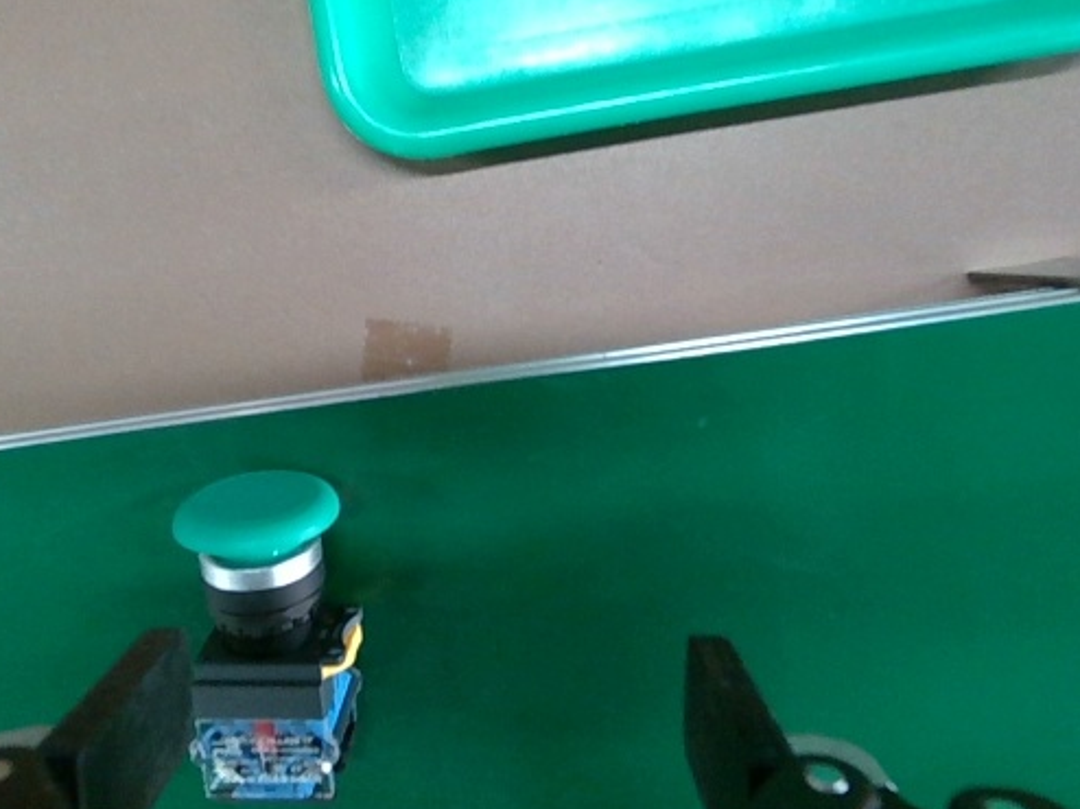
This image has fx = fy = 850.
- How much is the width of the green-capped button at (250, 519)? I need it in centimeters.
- 3.9 cm
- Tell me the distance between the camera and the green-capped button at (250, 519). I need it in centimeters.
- 20.3 cm
